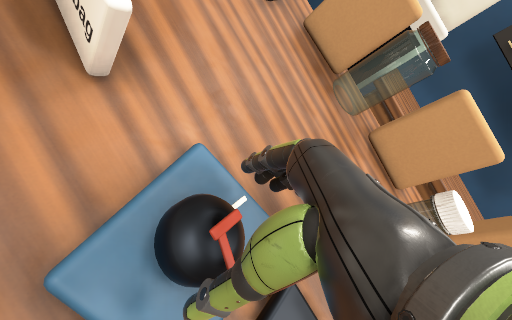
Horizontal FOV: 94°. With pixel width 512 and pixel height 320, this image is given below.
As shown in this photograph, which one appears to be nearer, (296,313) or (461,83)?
(296,313)

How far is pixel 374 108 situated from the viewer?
1.273 m

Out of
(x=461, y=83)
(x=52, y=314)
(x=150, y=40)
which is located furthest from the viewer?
(x=461, y=83)

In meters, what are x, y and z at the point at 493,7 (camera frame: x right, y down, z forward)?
(1.811, -1.163, 1.838)

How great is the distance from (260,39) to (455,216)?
1.357 feet

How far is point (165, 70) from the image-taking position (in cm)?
28.8

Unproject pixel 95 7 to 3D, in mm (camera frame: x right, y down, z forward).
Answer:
(-119, -113, 178)

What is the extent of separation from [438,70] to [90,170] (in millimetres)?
2761

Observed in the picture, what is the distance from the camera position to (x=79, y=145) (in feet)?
0.660

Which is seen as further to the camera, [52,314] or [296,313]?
[296,313]

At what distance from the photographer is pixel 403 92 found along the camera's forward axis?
136.9 cm

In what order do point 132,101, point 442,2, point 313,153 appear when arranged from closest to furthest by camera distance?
point 313,153, point 132,101, point 442,2

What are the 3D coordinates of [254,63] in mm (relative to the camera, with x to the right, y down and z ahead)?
(-3, -168, 420)

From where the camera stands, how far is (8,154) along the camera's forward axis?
0.560 feet

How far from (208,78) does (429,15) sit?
125.5cm

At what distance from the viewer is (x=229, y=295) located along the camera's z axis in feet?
0.394

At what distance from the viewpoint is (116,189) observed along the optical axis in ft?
0.679

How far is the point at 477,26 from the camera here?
192.2 cm

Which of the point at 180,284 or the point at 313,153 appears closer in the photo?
the point at 313,153

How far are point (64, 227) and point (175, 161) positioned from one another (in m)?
0.099

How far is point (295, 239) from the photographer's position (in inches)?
3.70

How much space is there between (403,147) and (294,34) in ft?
1.253

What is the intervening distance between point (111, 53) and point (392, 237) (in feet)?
0.800
